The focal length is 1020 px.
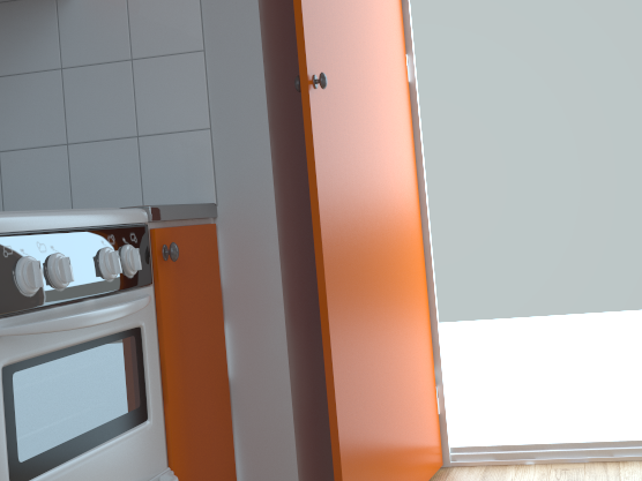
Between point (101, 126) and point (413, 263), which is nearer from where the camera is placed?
point (101, 126)

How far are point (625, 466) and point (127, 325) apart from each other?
5.62ft

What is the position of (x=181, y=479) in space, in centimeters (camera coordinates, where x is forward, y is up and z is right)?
(215, -49, -28)

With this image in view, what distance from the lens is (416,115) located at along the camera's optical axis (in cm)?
319

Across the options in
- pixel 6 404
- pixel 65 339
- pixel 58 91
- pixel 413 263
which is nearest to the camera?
pixel 6 404

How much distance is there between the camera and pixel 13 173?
2571 mm

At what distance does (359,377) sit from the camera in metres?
2.53

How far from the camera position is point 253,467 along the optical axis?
8.01 feet

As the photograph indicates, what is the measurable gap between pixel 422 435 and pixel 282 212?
0.93m

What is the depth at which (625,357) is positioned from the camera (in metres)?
11.5

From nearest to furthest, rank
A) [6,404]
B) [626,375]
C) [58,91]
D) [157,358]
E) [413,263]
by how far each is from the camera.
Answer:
[6,404], [157,358], [58,91], [413,263], [626,375]

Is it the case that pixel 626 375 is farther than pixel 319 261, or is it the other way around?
pixel 626 375

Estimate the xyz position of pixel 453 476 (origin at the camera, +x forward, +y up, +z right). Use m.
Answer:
(3.09, -0.70, 0.40)

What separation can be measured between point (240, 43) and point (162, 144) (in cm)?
31

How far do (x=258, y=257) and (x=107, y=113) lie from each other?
1.69 ft

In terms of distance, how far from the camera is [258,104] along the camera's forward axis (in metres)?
2.40

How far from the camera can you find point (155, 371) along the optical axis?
2.06 m

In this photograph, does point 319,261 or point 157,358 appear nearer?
point 157,358

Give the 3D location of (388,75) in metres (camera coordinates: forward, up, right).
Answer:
(2.96, 0.48, 0.20)

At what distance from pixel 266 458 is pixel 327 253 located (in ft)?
1.64

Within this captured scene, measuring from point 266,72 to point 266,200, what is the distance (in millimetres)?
303

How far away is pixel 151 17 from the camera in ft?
8.05

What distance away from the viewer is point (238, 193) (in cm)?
242
